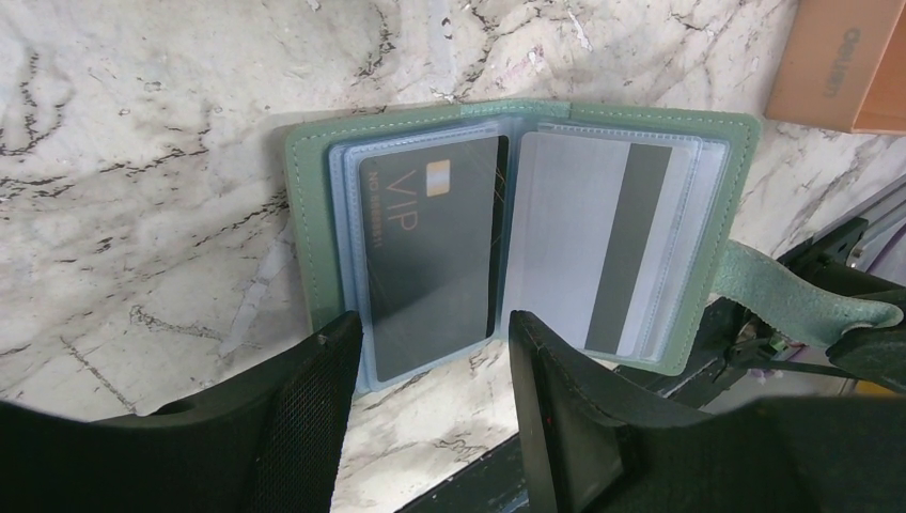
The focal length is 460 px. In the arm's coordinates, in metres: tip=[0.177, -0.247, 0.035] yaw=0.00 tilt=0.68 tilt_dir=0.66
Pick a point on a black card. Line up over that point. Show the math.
Black card: at (432, 187)
Where the gripper would land: (412, 299)
Gap right in the picture ~ 0.008 m
Gap up in the picture ~ 0.040 m
Picture right, in the arm's axes = (cos(yaw), sin(yaw)) = (cos(0.00), sin(0.00)) = (1.000, 0.000)
Picture up, in the arm's axes = (-sin(yaw), cos(yaw)) = (0.000, 1.000)
Move = gap right * picture right + gap up * picture up = 0.008 * (1.000, 0.000) + 0.040 * (0.000, 1.000) = (0.008, 0.040) m
Goal = tip + move = (0.177, -0.247) + (0.008, 0.040) = (0.185, -0.207) m
Length of the move = sqrt(0.008**2 + 0.040**2) = 0.041 m
Lined up to begin with (within 0.02 m)? 0.041 >= 0.02, so no
